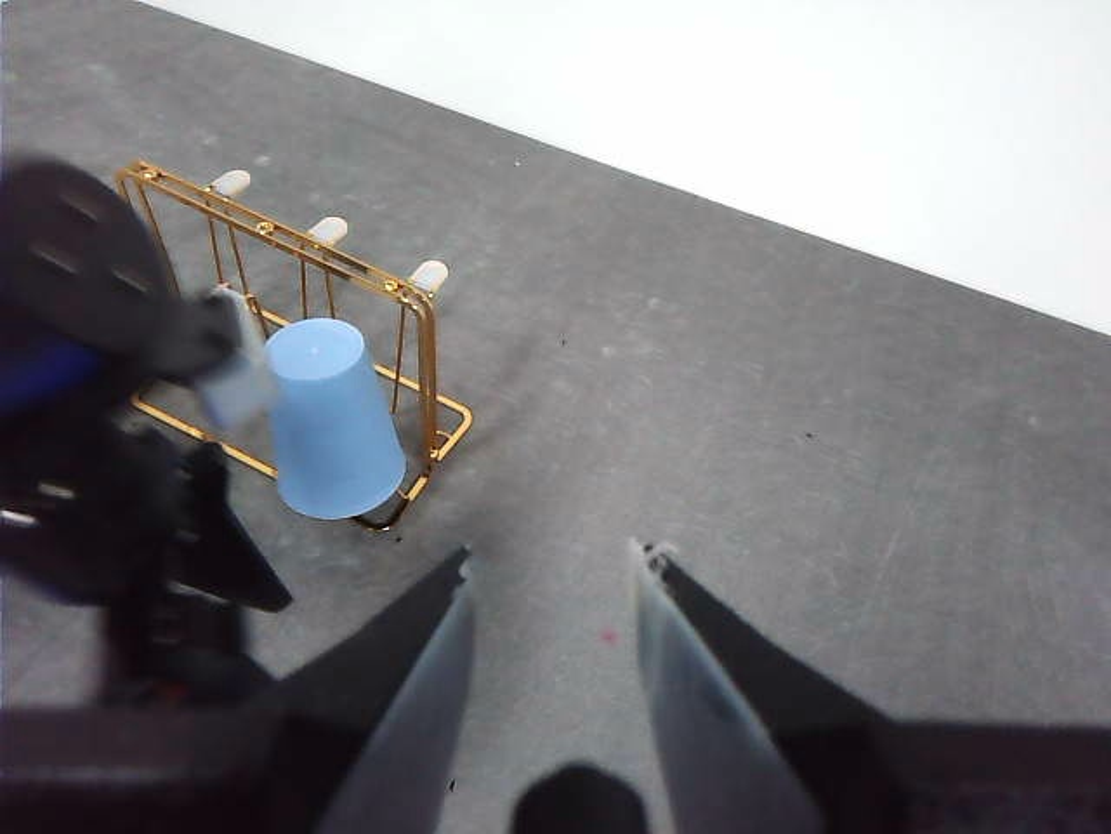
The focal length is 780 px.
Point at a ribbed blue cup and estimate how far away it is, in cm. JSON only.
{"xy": [334, 423], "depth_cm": 44.9}
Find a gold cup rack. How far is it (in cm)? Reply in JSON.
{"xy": [264, 230], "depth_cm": 46.6}
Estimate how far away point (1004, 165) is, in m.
0.72
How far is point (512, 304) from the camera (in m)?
0.69
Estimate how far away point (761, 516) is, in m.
0.59
